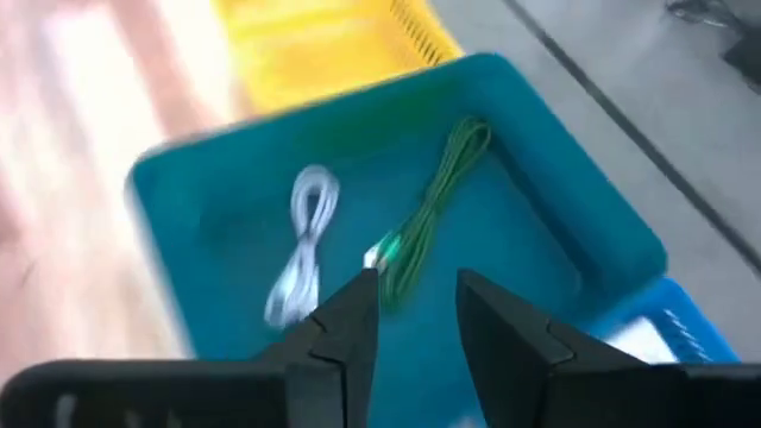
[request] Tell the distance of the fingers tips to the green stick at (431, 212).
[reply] 17.3 cm
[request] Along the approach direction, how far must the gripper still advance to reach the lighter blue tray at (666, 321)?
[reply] 10.2 cm
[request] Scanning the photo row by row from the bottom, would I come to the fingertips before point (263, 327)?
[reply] no
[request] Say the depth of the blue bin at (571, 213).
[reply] 27.2 cm
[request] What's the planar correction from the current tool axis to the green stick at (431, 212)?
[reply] 2.4 cm right and 3.9 cm down
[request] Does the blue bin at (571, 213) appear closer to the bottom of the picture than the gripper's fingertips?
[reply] no
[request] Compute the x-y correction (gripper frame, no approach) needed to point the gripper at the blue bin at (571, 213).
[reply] 12.2 cm right and 3.8 cm down
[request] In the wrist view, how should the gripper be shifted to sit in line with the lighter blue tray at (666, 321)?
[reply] 16.3 cm right and 8.7 cm down
